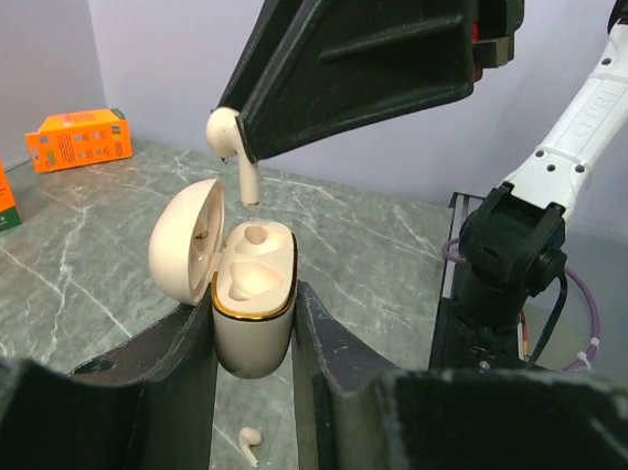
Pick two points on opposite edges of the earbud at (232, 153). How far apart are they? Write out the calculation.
Actual size ≈ 3.2 cm
Endpoints: (216, 110), (252, 205)
Size in pixels = √((252 - 216)² + (205 - 110)²) = 102 px
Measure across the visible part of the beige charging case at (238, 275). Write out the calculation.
Actual size ≈ 5.0 cm
Endpoints: (175, 197), (289, 339)
Size in pixels = √((289 - 175)² + (339 - 197)²) = 182 px
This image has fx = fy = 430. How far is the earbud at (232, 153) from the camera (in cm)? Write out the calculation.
Depth = focal length · actual size / size in pixels = 430 · 3.2 / 102 = 13.5 cm
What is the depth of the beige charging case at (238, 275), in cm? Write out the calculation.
Depth = focal length · actual size / size in pixels = 430 · 5.0 / 182 = 11.8 cm
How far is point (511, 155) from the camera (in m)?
0.653
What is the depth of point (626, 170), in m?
0.603
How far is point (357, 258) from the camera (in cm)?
56.8
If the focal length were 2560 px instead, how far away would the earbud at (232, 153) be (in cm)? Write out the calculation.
Depth = focal length · actual size / size in pixels = 2560 · 3.2 / 102 = 80.3 cm
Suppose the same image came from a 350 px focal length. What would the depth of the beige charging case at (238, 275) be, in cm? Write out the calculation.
Depth = focal length · actual size / size in pixels = 350 · 5.0 / 182 = 9.6 cm
